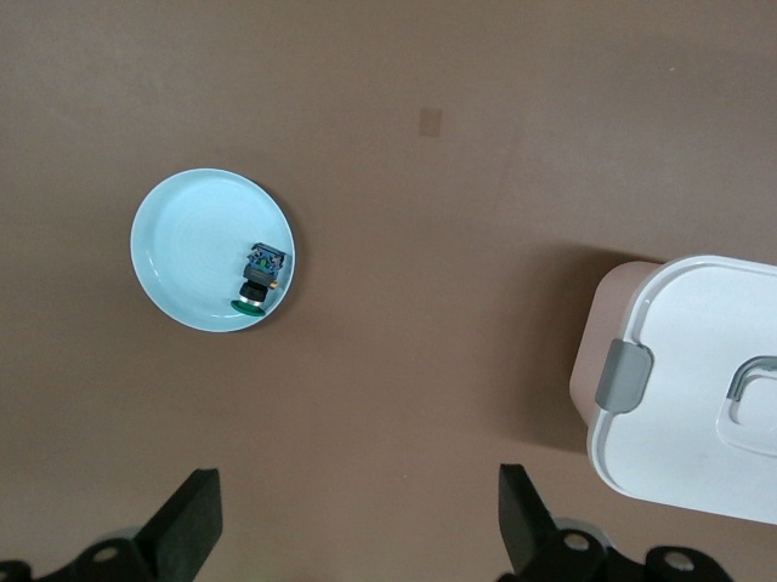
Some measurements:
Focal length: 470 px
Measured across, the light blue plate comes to 18.3 cm.
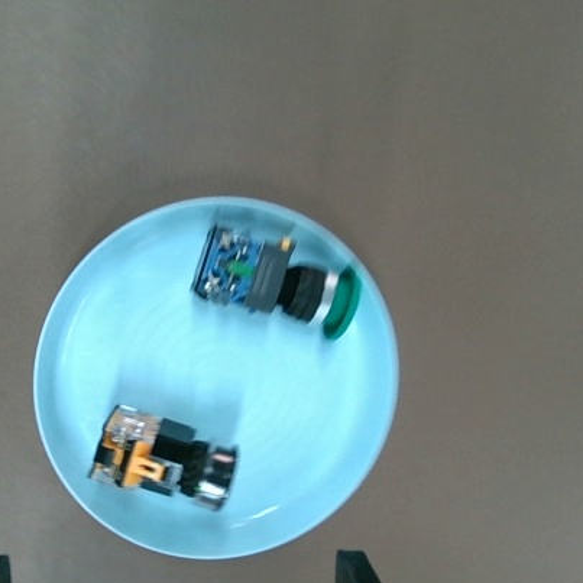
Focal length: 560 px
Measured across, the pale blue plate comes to 18.4 cm.
